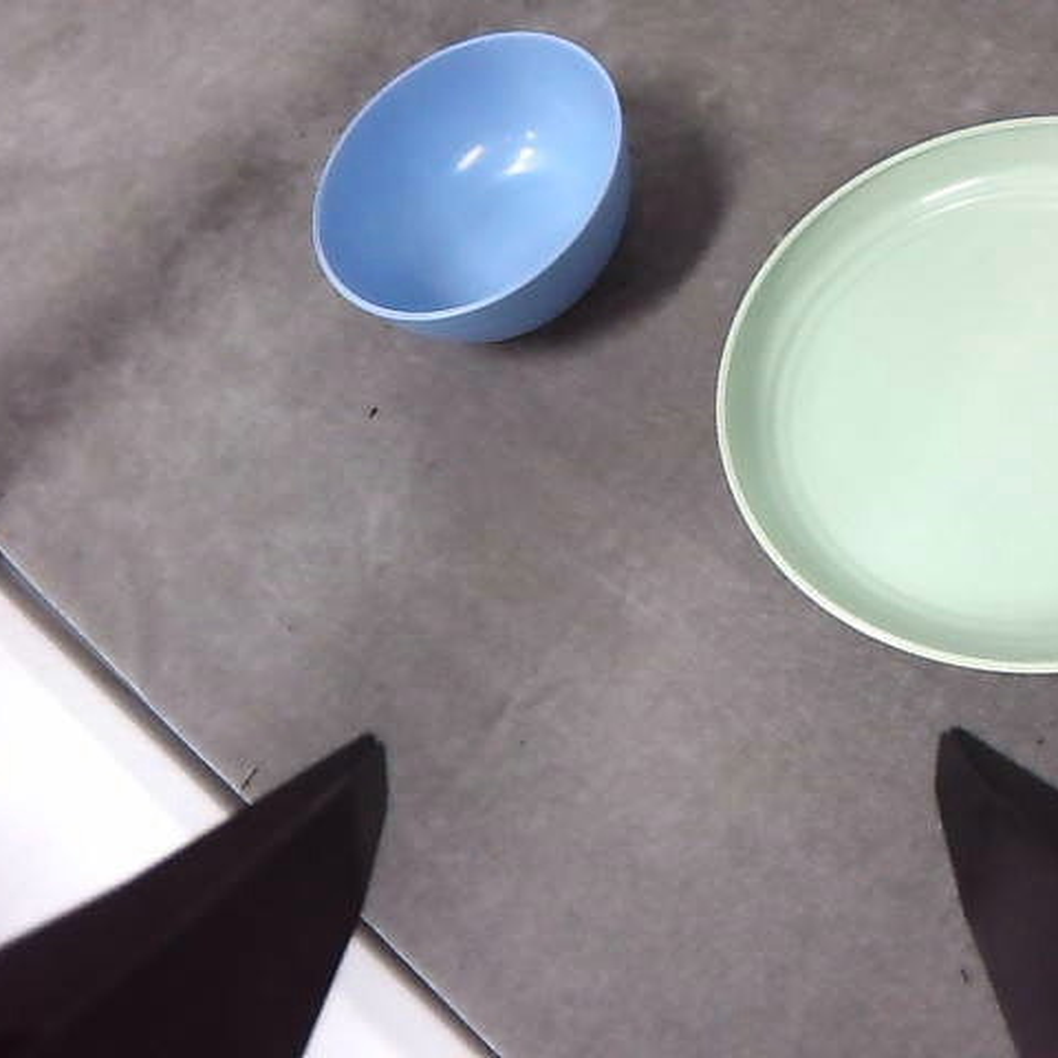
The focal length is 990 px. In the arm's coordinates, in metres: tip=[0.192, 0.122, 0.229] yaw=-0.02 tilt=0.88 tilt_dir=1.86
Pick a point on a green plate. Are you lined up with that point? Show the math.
Green plate: pixel (1032, 386)
Where the gripper would land if lowered vertically: (896, 912)
Gap right in the image ≈ 0.064 m
Gap up in the image ≈ 0.166 m
Image right, in the arm's axes = (cos(yaw), sin(yaw)) = (cos(-0.02), sin(-0.02)) = (1.000, -0.020)
Image up, in the arm's axes = (-sin(yaw), cos(yaw)) = (0.020, 1.000)
Move = gap right × image right + gap up × image up = 0.064 × (1.000, -0.020) + 0.166 × (0.020, 1.000) = (0.067, 0.165) m
Target = tip + move = (0.192, 0.122) + (0.067, 0.165) = (0.259, 0.287) m
Distance to move = √(0.067² + 0.165²) = 0.178 m
Lined up (within 0.02 m)? 0.178 ≥ 0.02, so no
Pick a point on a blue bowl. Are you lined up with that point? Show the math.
Blue bowl: pixel (474, 186)
Where the gripper would land if lowered vertically: (896, 912)
Gap right in the image ≈ -0.153 m
Gap up in the image ≈ 0.304 m
Image right, in the arm's axes = (cos(yaw), sin(yaw)) = (cos(-0.02), sin(-0.02)) = (1.000, -0.020)
Image up, in the arm's axes = (-sin(yaw), cos(yaw)) = (0.020, 1.000)
Move = gap right × image right + gap up × image up = -0.153 × (1.000, -0.020) + 0.304 × (0.020, 1.000) = (-0.147, 0.307) m
Target = tip + move = (0.192, 0.122) + (-0.147, 0.307) = (0.045, 0.429) m
Distance to move = √((-0.147)² + 0.307²) = 0.340 m
Lined up (within 0.02 m)? 0.340 ≥ 0.02, so no
